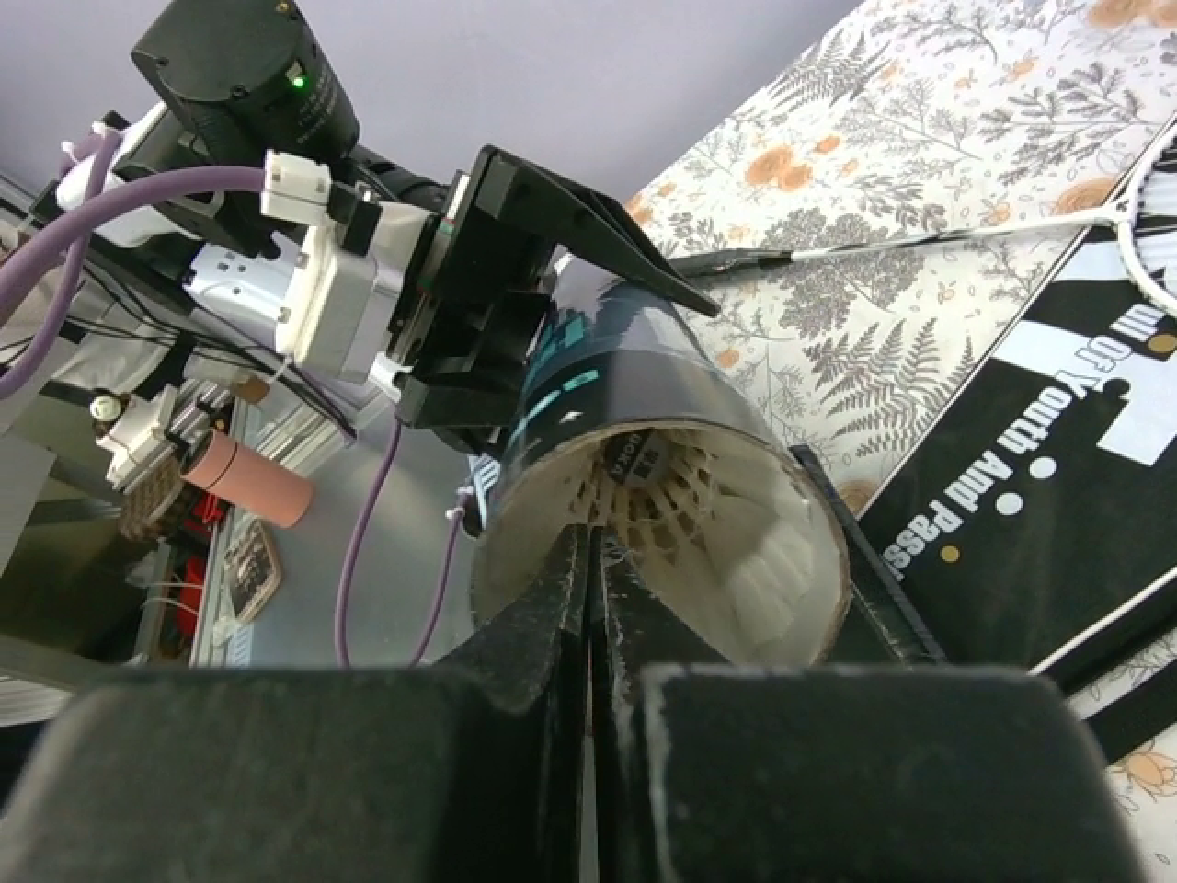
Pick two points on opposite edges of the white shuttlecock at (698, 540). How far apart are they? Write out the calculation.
Actual span ~ 6.3 cm
Edge pixels: (501, 504), (846, 567)
Apparent span = sqrt((846 - 501)**2 + (567 - 504)**2) = 351 px
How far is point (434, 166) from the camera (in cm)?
73.9
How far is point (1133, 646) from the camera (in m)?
0.309
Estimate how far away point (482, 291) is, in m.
0.297
